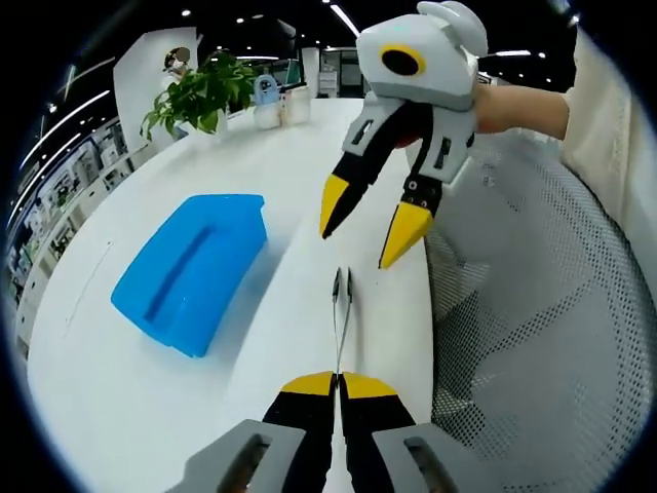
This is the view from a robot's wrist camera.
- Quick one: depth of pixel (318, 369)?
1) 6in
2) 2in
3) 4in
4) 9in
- 1
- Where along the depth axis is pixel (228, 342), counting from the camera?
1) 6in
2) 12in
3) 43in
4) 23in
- 1
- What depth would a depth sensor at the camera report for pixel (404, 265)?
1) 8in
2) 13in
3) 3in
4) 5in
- 1
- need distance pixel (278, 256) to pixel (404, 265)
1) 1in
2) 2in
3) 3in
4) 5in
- 4
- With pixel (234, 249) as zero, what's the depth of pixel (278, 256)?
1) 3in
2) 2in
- 2
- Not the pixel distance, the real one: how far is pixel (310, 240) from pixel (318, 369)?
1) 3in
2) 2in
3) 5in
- 3
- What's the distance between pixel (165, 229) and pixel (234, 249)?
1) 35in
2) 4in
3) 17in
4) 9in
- 2
